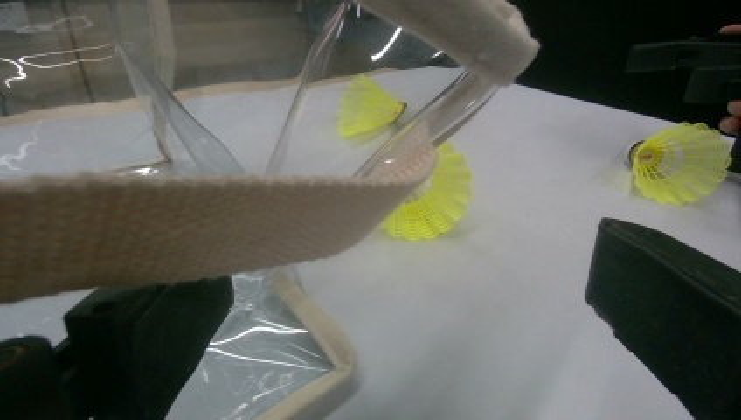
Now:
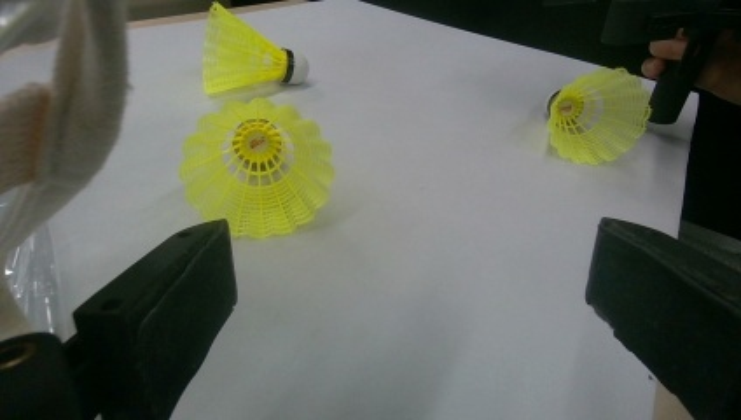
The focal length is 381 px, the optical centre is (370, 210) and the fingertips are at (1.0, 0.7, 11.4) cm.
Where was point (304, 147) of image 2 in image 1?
[443, 175]
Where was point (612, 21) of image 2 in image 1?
[694, 85]
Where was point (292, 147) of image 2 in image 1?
[431, 175]
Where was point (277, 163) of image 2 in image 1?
[415, 187]
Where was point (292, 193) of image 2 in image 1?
[431, 209]
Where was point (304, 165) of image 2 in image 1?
[442, 188]
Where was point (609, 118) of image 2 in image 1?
[689, 165]
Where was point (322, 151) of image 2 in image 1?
[461, 177]
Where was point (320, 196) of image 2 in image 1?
[457, 212]
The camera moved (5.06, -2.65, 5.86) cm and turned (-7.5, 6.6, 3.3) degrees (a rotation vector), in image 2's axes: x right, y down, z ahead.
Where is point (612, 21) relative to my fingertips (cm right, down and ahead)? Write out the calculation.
In image 1: (694, 85)
Lens distortion: small, but there's too little parallax to triangulate reliably
Depth by eye ≈ 21.9 cm
Right of the camera ≈ 14.1 cm
Down from the camera ≈ -11.0 cm
From the fingertips = (right, down, depth) - fingertips = (14.1, -11.0, 21.9) - (1.0, 0.7, 11.4) = (13.1, -11.7, 10.5) cm
Between the fingers? no
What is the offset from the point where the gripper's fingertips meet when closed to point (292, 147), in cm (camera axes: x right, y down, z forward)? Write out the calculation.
In image 1: (431, 175)
Lens distortion: small
With the camera's turn undone = (431, 175) rotated by (7.5, -6.6, -3.3) degrees = (384, 122)
Parallax in x = 384 - 292 = 92 px
Pixels from centre = 384 - 370 = 14 px
Depth = (focal length × move right - pixels from centre × move ahead) / parallax = (381 × 5.06 - 14 × 5.86) / 92 = (1927.86 - 82.04) / 92 = 1845.82 / 92 = 20.1 cm
Right of the camera = (x - centre x) × depth / focal length = (292 - 370) × 20.1 / 381 = -4.1 cm
Down from the camera = (y - centre y) × depth / focal length = (147 - 210) × 20.1 / 381 = -3.3 cm
From the fingertips = (right, down, depth) - fingertips = (-4.1, -3.3, 20.1) - (1.0, 0.7, 11.4) = (-5.1, -4.0, 8.7) cm
Between the fingers? no
